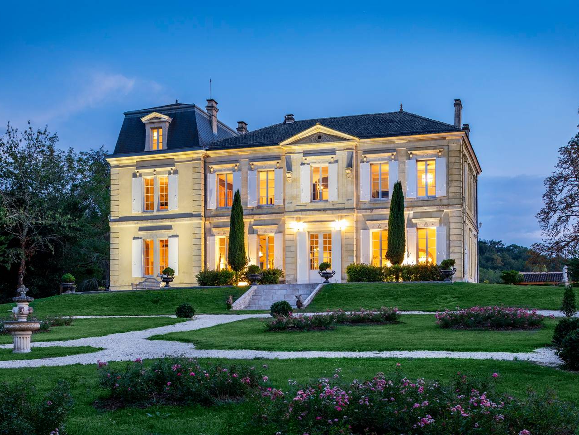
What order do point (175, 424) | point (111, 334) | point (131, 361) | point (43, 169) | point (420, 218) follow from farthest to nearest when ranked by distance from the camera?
point (43, 169), point (420, 218), point (111, 334), point (131, 361), point (175, 424)

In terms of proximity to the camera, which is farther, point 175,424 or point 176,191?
point 176,191

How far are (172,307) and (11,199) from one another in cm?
1485

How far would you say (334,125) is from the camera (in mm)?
32890

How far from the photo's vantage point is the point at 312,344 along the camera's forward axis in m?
12.8

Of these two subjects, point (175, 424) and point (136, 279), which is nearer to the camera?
point (175, 424)

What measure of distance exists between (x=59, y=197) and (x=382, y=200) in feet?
61.1

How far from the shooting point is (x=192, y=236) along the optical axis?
32.0 m

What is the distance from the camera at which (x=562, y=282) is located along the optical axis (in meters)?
31.1

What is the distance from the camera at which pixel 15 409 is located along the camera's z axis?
21.1ft

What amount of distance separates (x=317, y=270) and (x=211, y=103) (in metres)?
11.1

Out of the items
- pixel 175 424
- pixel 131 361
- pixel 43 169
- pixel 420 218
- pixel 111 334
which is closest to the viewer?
pixel 175 424

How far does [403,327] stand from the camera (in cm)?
1567

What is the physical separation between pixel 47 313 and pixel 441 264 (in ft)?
48.5

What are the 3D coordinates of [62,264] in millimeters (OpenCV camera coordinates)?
(-12538, 2587, 36783)

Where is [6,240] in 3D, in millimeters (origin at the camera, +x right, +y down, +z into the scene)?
(-14209, 1168, 33389)

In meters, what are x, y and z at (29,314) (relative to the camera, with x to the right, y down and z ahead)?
(-7.05, 2.62, 18.05)

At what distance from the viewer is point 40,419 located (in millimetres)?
6201

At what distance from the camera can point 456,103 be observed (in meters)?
31.6

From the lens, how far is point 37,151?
36.5m

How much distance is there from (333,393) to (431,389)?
1051 millimetres

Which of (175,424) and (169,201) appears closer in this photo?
(175,424)

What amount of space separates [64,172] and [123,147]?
6.12 meters
